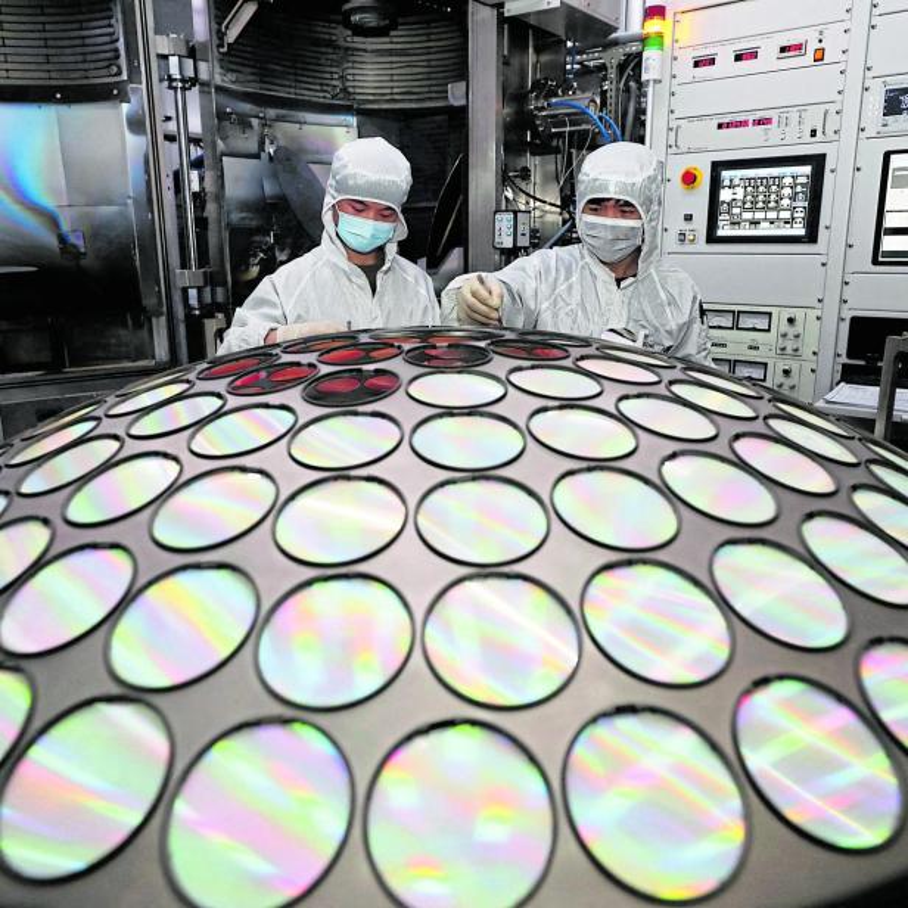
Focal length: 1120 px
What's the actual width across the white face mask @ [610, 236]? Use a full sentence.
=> The white face mask @ [610, 236] measures 14 centimeters across.
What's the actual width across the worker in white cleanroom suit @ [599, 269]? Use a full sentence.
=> The worker in white cleanroom suit @ [599, 269] measures 53 centimeters across.
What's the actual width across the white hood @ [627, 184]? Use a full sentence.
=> The white hood @ [627, 184] measures 22 centimeters across.
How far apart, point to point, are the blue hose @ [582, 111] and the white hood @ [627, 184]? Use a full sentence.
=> distance from the blue hose @ [582, 111] to the white hood @ [627, 184] is roughly 79 centimeters
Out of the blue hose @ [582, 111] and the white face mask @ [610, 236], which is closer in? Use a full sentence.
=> Between the blue hose @ [582, 111] and the white face mask @ [610, 236], the one that comes first in depth is the white face mask.
